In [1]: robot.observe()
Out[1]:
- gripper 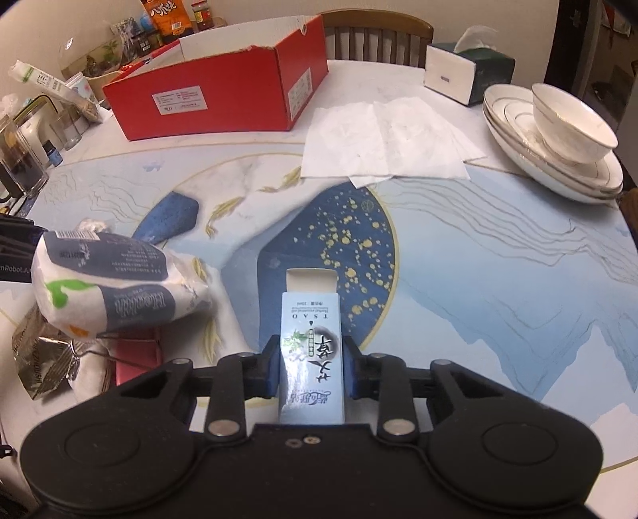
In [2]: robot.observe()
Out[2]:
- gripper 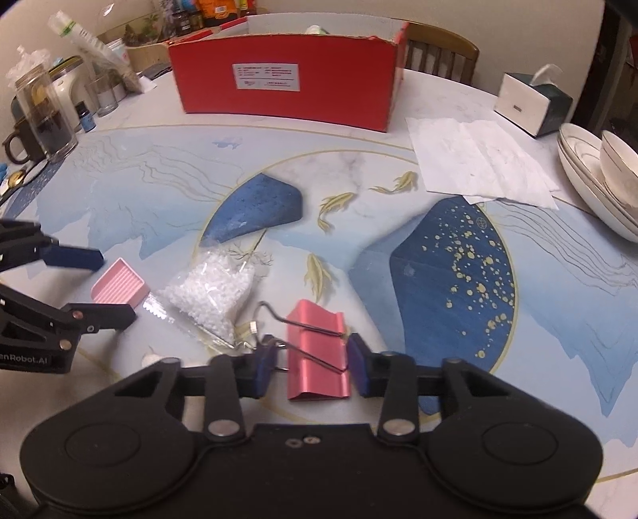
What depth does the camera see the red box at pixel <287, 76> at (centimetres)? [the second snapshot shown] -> 27.0 cm
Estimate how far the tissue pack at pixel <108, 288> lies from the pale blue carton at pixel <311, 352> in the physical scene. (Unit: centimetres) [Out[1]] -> 11.2 cm
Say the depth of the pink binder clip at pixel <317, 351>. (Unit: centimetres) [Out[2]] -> 13.8 cm
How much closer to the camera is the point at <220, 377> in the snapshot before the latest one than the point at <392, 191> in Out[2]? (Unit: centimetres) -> 16.2 cm
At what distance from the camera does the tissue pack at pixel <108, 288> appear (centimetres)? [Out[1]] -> 13.1 cm
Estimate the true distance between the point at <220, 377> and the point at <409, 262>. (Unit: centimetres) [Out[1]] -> 16.6 cm
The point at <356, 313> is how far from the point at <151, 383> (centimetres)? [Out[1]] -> 14.0 cm
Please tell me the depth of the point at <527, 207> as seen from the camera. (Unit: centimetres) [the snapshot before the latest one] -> 22.8 cm
